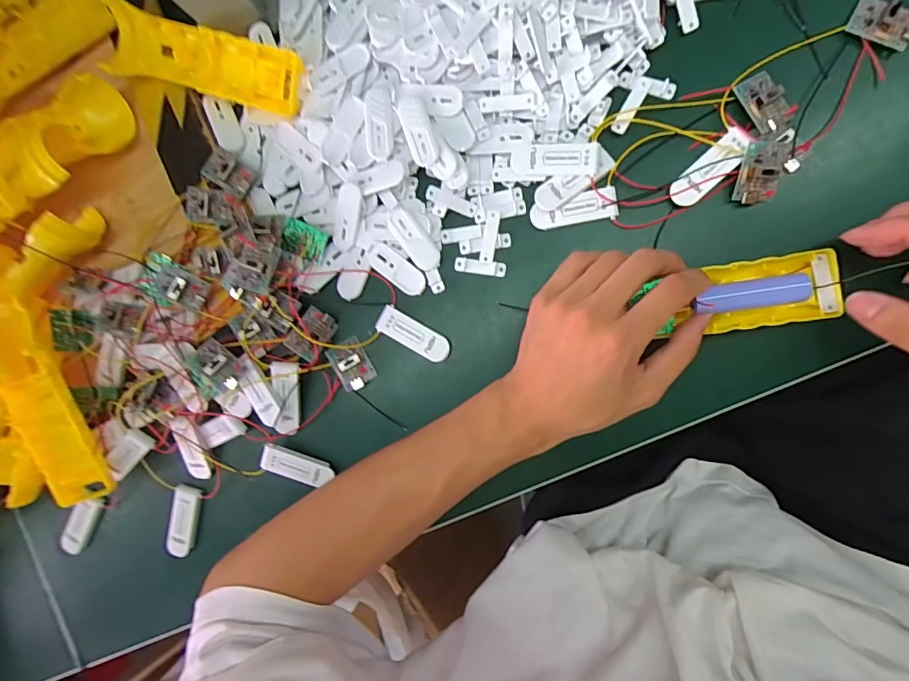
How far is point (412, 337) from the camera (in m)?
0.336
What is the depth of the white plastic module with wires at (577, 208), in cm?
31.7
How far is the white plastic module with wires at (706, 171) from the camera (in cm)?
29.9
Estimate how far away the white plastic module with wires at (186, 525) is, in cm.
38.3
